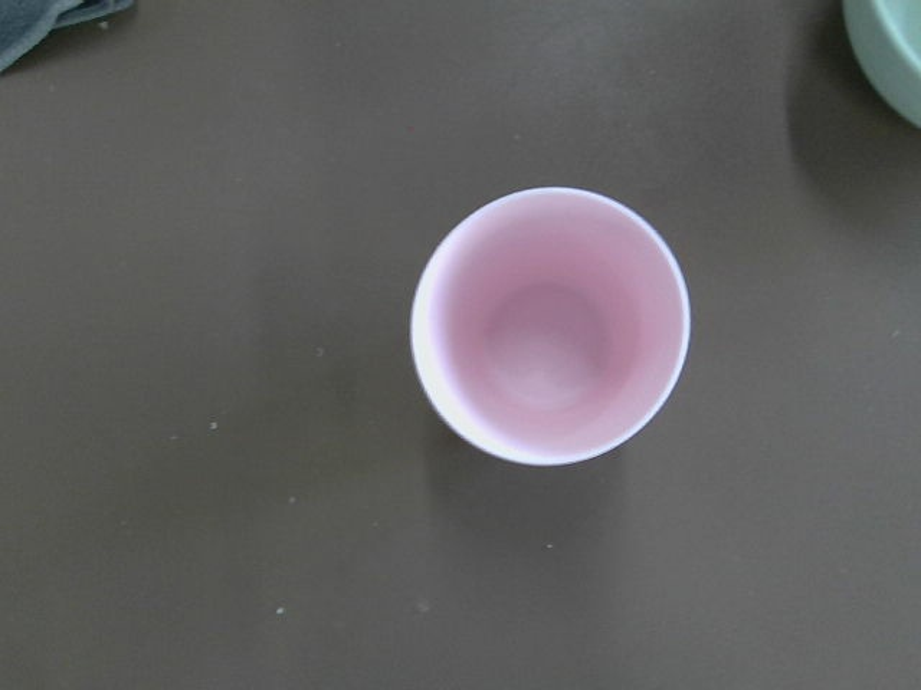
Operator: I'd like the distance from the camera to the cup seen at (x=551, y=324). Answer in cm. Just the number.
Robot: 26.5
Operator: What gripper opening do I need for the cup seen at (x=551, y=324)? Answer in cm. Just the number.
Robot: 7.6
